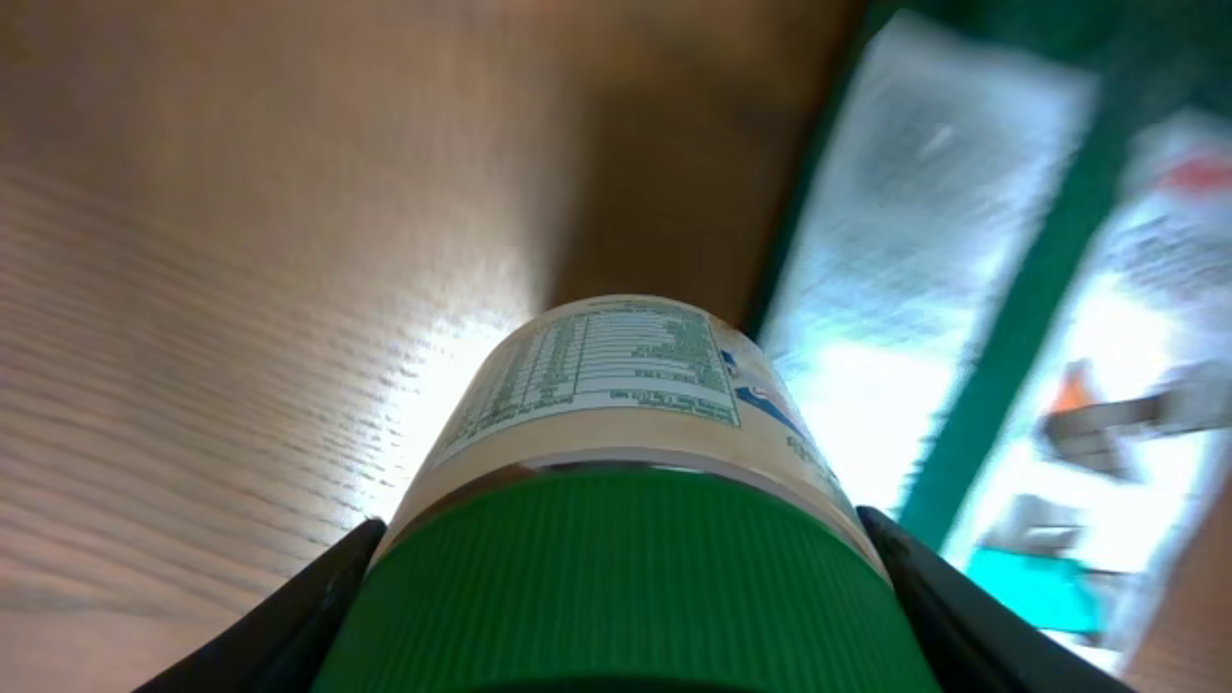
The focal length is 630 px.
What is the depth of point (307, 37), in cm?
14.4
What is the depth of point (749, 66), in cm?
14.7
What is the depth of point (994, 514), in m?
0.163
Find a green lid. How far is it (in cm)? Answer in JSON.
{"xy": [647, 576], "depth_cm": 5.6}
